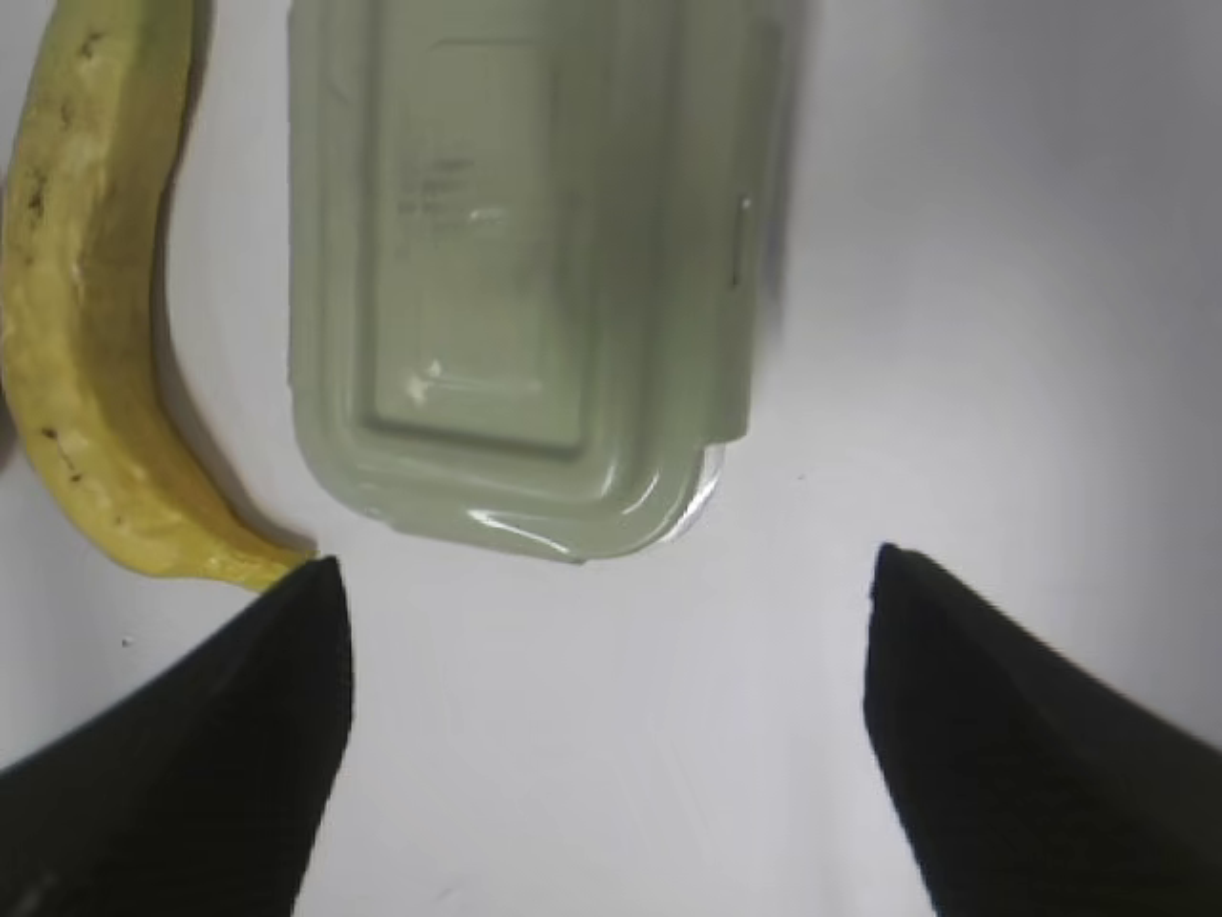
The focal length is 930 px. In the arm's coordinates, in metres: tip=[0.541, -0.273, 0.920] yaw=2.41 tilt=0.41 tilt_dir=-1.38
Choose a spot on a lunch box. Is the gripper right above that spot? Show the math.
Lunch box: pixel (537, 268)
Going straight down, the gripper lands at: (760, 434)
Offset right in the image ≈ -0.037 m
Offset up in the image ≈ 0.043 m
Image right, in the arm's axes = (cos(yaw), sin(yaw)) = (cos(2.41), sin(2.41)) = (-0.744, 0.668)
Image up, in the arm's axes = (-sin(yaw), cos(yaw)) = (-0.668, -0.744)
Move = offset right × image right + offset up × image up = -0.037 × (-0.744, 0.668) + 0.043 × (-0.668, -0.744) = (-0.001, -0.057) m
Goal = tip + move = (0.541, -0.273) + (-0.001, -0.057) = (0.540, -0.330) m
Length of the move = √((-0.001)² + (-0.057)²) = 0.057 m
Lined up (within 0.02 m)? 0.057 ≥ 0.02, so no
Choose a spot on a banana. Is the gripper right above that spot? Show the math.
Banana: pixel (96, 308)
Going straight down, the gripper lands at: (760, 434)
Offset right in the image ≈ -0.188 m
Offset up in the image ≈ 0.030 m
Image right, in the arm's axes = (cos(yaw), sin(yaw)) = (cos(2.41), sin(2.41)) = (-0.744, 0.668)
Image up, in the arm's axes = (-sin(yaw), cos(yaw)) = (-0.668, -0.744)
Move = offset right × image right + offset up × image up = -0.188 × (-0.744, 0.668) + 0.030 × (-0.668, -0.744) = (0.120, -0.148) m
Goal = tip + move = (0.541, -0.273) + (0.120, -0.148) = (0.661, -0.421) m
Length of the move = √(0.120² + (-0.148)²) = 0.191 m
Lined up (within 0.02 m)? 0.191 ≥ 0.02, so no
